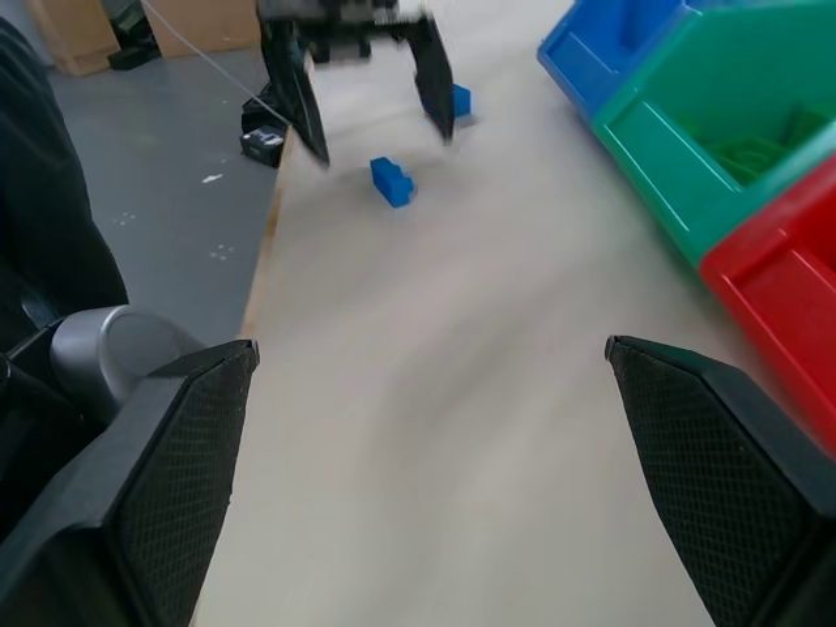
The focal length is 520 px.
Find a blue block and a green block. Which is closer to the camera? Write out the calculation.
Blue block: at (393, 183), depth ≈ 27.2 cm
Green block: at (709, 157), depth ≈ 20.0 cm
Compare the depths: 20.0 < 27.2
Closer to the camera: green block
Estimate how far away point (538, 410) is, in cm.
17.9
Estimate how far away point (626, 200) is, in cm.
26.7
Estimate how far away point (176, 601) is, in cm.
6.5
